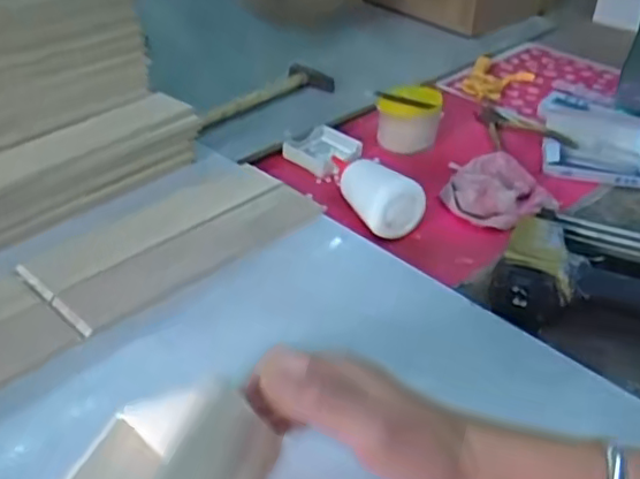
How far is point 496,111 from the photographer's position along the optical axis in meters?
0.95

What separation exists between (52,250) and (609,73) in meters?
0.91

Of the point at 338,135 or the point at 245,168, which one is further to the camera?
the point at 338,135

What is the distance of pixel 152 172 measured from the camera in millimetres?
722

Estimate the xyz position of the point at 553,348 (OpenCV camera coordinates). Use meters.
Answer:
(0.192, 0.090, 0.545)

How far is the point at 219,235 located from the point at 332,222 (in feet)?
0.38

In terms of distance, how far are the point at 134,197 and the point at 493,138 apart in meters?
0.49

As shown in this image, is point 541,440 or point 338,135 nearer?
point 541,440

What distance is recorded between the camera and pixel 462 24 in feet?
4.75

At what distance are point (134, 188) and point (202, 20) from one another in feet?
1.69

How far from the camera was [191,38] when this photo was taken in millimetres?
1130

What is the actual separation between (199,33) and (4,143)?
503 millimetres

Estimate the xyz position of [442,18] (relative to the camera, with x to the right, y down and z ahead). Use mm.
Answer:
(264, -474, 1422)

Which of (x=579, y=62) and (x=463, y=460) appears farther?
(x=579, y=62)

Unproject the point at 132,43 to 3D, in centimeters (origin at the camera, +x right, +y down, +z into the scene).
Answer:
(-19.6, -20.5, 69.2)

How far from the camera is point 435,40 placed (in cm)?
108.2

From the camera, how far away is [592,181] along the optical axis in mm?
797

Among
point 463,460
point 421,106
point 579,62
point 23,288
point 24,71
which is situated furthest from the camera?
point 579,62

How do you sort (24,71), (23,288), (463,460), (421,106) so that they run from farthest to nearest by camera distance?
(421,106) > (24,71) > (23,288) > (463,460)

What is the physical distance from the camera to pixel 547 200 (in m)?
0.72

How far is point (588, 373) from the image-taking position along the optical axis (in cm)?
52.9

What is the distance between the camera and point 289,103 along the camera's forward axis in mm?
856

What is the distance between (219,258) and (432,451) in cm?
31.0
